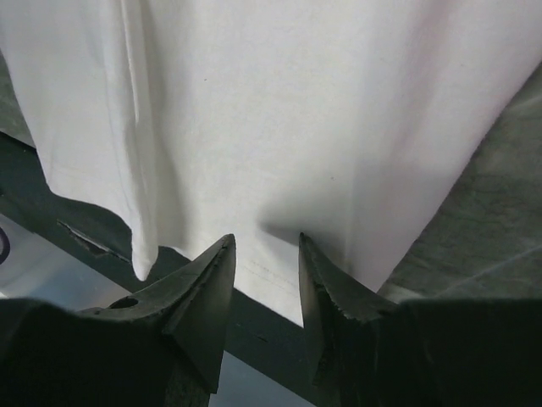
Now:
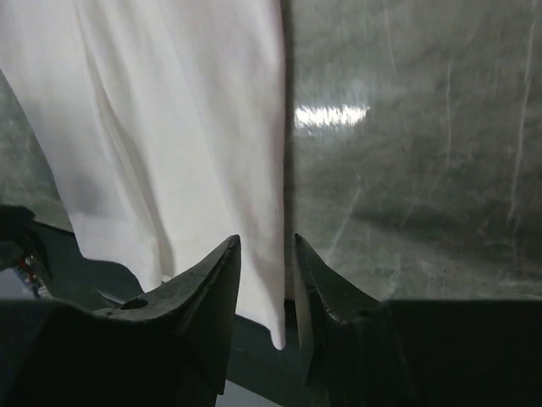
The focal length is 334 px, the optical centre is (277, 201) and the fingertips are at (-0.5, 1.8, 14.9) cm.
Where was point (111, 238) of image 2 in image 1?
[98, 179]
